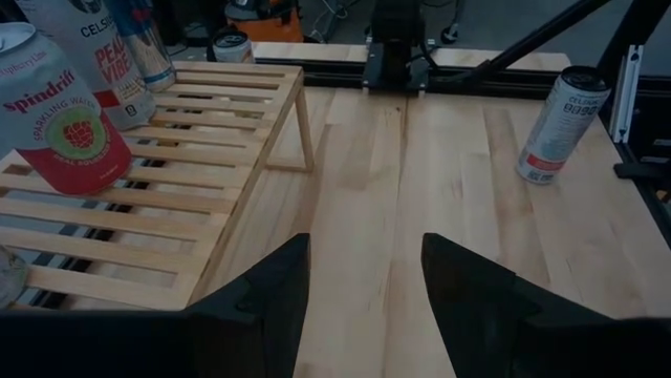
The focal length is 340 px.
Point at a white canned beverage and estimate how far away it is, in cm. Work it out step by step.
Pixel: (232, 47)
Edge pixels: (213, 46), (251, 46)
Size in the image = 251 - 213 = 38 px
Actual size ≈ 5.5 cm
Depth = focal length · actual size / size in the image = 340 · 5.5 / 38 = 49.2 cm
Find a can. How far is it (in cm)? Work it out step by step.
Pixel: (581, 89)
Edge pixels: (541, 112), (581, 137)
Size in the image = √((581 - 541)² + (137 - 112)²) = 47 px
Actual size ≈ 5.6 cm
Depth = focal length · actual size / size in the image = 340 · 5.6 / 47 = 40.5 cm
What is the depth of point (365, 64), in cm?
70.4
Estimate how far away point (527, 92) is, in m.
0.626
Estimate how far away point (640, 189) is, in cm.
47.6
